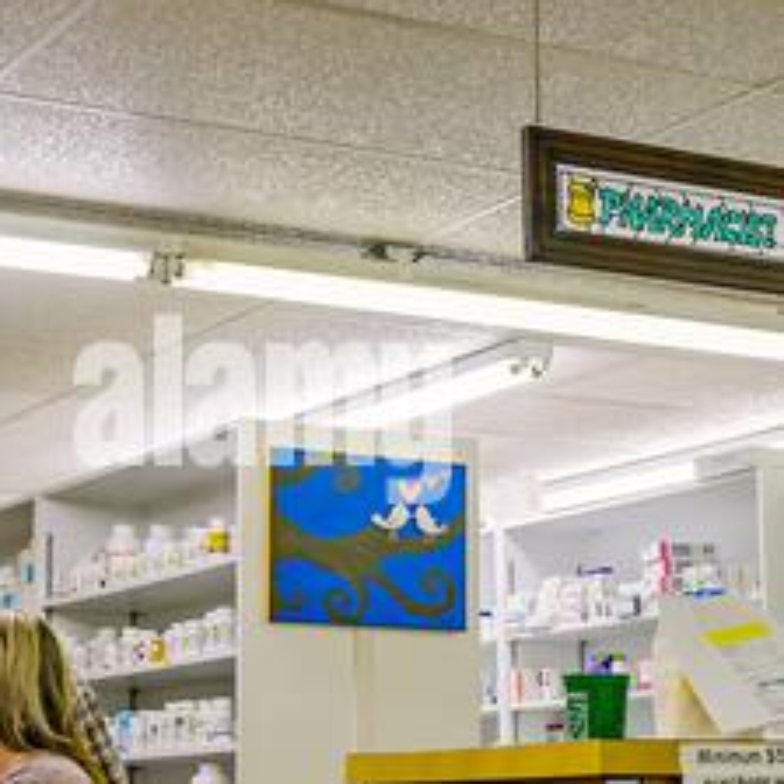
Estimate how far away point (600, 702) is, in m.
3.957
